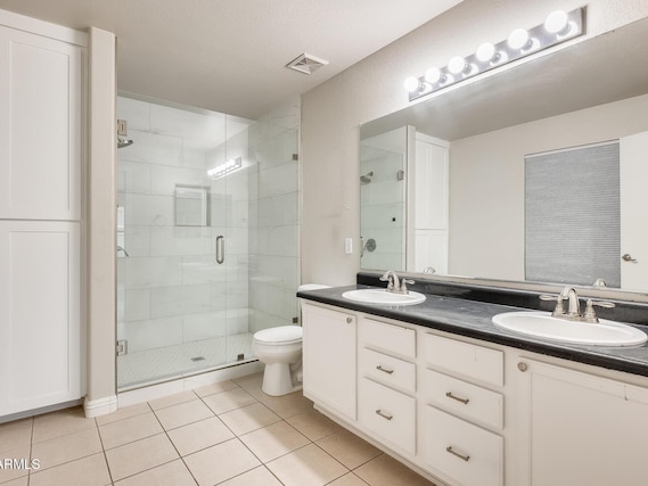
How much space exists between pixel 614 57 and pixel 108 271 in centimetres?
285

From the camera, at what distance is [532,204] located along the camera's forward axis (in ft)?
5.46

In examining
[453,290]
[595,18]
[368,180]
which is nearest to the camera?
[595,18]

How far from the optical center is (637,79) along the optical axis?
4.56ft

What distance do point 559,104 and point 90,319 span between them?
111 inches

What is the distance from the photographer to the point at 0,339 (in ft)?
6.54

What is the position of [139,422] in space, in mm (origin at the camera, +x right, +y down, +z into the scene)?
(-1139, 1110, 2158)

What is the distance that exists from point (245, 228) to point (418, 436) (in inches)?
106

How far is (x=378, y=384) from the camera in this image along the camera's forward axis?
1710 mm

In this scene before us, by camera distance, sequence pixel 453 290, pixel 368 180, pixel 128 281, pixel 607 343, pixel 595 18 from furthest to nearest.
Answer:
pixel 128 281 → pixel 368 180 → pixel 453 290 → pixel 595 18 → pixel 607 343

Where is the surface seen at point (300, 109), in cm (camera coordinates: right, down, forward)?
(-21, -118, 311)

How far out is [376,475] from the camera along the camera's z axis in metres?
1.68

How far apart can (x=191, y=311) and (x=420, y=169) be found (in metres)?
2.56

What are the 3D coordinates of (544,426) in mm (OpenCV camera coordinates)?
(714, 593, 1133)

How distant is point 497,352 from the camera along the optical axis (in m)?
1.25

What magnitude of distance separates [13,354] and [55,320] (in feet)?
0.86

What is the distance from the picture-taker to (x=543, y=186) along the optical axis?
162 centimetres

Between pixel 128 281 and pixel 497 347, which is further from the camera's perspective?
pixel 128 281

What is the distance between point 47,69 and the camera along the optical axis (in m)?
2.10

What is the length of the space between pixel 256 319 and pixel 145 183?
168 centimetres

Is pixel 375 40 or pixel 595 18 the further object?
pixel 375 40

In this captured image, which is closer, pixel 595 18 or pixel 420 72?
pixel 595 18

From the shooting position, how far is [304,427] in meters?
2.10
